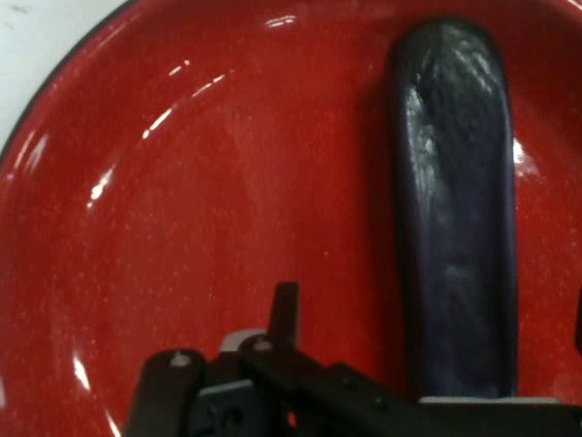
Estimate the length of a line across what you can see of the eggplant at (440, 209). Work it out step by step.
Actual size ~ 3.7 cm
Endpoints: (395, 212), (513, 206)
Apparent size = sqrt((513 - 395)**2 + (212 - 206)**2) = 118 px
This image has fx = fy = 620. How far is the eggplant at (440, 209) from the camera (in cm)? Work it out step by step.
Distance = focal length * actual size / apparent size = 620 * 3.7 / 118 = 19.4 cm
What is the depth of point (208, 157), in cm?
23.3
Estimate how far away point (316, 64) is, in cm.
23.3
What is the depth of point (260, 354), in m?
0.126
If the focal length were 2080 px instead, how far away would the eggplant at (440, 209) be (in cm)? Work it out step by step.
Distance = focal length * actual size / apparent size = 2080 * 3.7 / 118 = 65.2 cm
